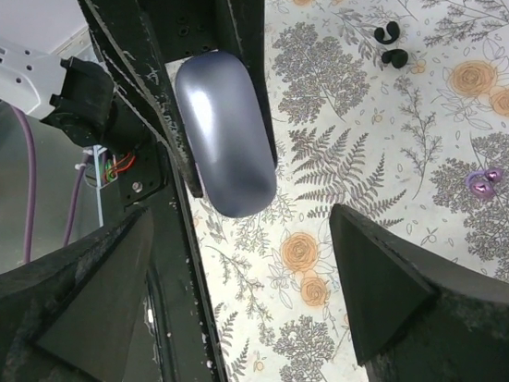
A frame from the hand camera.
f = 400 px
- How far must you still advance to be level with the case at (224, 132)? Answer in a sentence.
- The case at (224, 132) lies ahead of the gripper tips, along the gripper axis, by 1.1 cm.
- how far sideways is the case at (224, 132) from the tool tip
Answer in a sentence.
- The side offset from the fingertips to the case at (224, 132) works out to 0.5 cm left.
